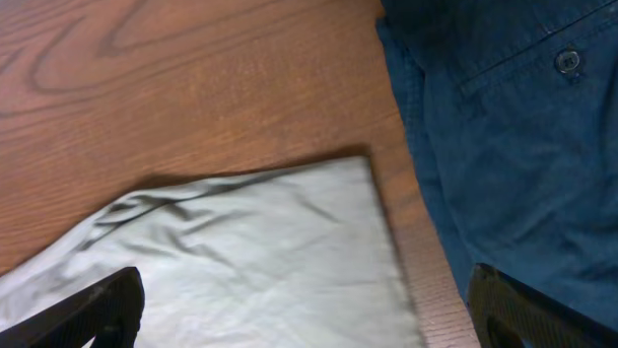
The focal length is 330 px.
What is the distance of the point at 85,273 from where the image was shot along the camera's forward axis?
0.348m

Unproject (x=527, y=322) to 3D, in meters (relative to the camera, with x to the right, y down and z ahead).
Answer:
(0.045, 0.031, 0.069)

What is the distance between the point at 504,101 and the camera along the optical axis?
23.6 centimetres

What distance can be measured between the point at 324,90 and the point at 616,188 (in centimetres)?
21.8

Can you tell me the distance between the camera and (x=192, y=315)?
32.1 cm

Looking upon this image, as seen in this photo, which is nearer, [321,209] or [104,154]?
[321,209]

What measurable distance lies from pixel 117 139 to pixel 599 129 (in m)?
0.409

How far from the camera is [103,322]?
3.11 inches

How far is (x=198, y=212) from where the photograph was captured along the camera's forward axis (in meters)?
0.316

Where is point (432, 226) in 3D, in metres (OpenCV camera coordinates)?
(0.100, 0.043, 0.267)

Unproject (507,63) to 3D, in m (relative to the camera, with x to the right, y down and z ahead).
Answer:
(0.141, -0.078, 0.234)

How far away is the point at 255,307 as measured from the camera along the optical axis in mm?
306

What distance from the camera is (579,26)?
21.8cm

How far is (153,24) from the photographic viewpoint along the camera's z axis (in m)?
0.319

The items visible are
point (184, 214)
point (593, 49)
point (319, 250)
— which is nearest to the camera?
point (593, 49)

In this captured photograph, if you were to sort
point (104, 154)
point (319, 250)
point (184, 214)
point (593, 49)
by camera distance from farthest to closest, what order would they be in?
point (104, 154), point (184, 214), point (319, 250), point (593, 49)

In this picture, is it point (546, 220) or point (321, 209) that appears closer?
point (546, 220)

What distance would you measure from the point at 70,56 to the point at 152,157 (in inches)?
5.88

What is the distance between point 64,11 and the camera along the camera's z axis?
343mm

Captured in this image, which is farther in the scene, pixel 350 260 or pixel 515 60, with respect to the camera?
pixel 350 260

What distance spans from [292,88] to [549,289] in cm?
25.0

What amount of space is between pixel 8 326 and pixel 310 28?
47.8 cm

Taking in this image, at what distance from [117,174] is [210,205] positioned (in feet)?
0.370
